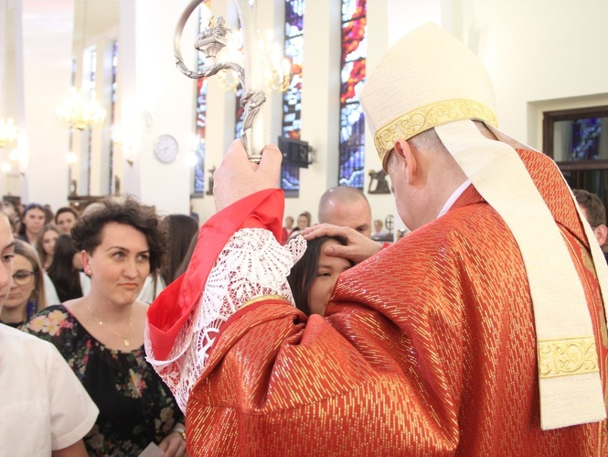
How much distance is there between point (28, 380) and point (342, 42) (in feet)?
40.0

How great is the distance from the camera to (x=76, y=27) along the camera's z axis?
63.9 feet

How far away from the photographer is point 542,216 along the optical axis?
1.02 metres

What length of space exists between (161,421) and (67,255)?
2.29 m

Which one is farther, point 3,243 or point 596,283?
point 3,243

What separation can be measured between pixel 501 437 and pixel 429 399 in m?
0.15

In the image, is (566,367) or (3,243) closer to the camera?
(566,367)

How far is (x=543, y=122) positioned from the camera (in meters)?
7.69

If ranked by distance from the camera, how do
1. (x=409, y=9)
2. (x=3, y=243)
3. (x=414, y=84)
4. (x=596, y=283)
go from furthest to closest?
(x=409, y=9)
(x=3, y=243)
(x=414, y=84)
(x=596, y=283)

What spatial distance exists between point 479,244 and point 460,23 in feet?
25.5

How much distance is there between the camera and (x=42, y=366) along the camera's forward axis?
1749 millimetres

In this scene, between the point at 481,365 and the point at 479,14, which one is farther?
the point at 479,14

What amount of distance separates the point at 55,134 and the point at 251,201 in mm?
11151

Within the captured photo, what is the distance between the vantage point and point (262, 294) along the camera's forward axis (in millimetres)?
1067

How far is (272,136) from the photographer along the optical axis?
13.6 m

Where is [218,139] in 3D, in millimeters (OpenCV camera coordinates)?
(-2251, -2347, 14678)

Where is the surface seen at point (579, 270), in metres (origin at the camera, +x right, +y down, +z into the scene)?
(0.51, 0.08, 1.03)

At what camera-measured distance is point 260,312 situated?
101 cm

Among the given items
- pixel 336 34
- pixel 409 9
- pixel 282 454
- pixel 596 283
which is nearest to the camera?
pixel 282 454

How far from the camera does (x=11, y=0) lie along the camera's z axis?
1560 cm

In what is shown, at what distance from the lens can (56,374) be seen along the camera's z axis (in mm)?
1774

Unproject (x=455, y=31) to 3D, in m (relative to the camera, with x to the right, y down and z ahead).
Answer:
(2.13, -2.76, 7.81)

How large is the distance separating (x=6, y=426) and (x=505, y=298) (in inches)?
57.5
